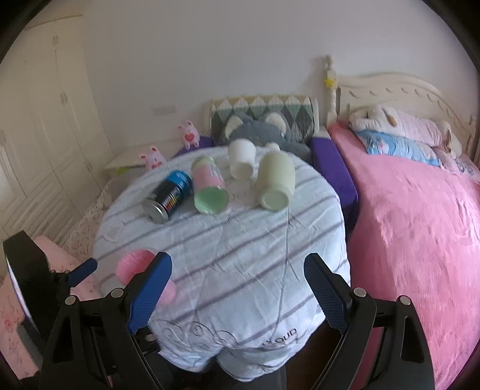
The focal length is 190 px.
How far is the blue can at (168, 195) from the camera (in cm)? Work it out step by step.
Actual size ≈ 5.9 cm
Opposite edges: (157, 185), (179, 205)
Size in pixels = √((179 - 157)² + (205 - 185)²) = 30 px
Depth = focal length × actual size / size in pixels = 190 × 5.9 / 30 = 37.4 cm
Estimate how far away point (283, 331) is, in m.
0.19
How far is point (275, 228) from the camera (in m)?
0.30
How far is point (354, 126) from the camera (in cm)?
85.8
